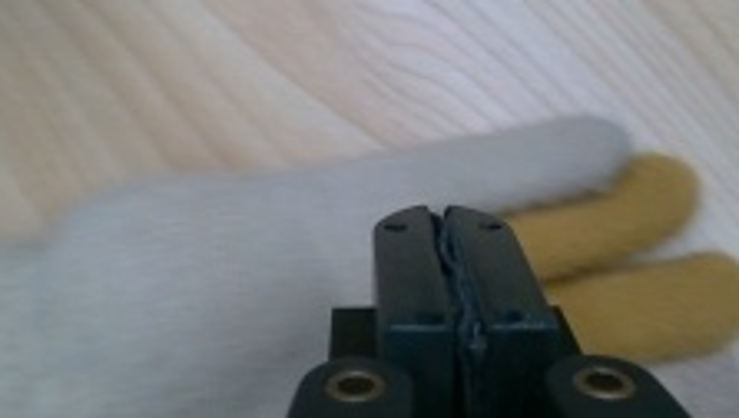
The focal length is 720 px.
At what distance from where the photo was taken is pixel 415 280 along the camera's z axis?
0.09 metres

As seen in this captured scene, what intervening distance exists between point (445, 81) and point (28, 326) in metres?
0.11

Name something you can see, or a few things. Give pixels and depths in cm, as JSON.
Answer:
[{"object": "glove", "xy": [157, 300], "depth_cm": 16.0}]

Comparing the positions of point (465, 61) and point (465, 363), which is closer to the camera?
point (465, 363)

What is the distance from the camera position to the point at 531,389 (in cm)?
7.5

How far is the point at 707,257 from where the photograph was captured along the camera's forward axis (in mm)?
166

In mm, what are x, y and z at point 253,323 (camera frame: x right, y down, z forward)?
(-25, 25, 158)

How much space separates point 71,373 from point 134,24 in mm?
89

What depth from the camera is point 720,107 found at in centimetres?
17.7

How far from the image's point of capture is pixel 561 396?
0.221 feet

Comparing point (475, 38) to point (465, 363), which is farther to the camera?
point (475, 38)

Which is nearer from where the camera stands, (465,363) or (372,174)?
(465,363)

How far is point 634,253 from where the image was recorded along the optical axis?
0.17 meters

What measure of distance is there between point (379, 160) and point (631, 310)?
0.221ft

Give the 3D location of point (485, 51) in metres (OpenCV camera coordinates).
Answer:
(0.029, -0.040, 0.183)

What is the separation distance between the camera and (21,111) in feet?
0.59

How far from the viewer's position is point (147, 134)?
0.585ft

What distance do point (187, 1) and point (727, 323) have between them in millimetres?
154
